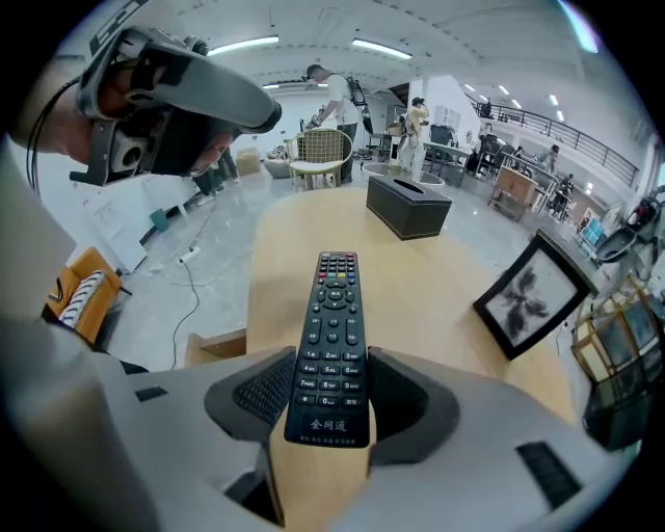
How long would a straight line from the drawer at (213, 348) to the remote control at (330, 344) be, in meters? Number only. 0.269
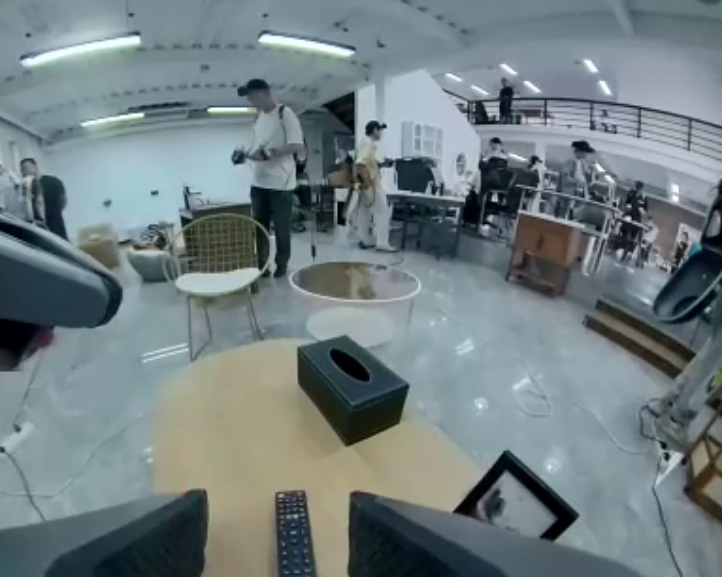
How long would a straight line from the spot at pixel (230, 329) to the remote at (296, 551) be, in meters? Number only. 1.726
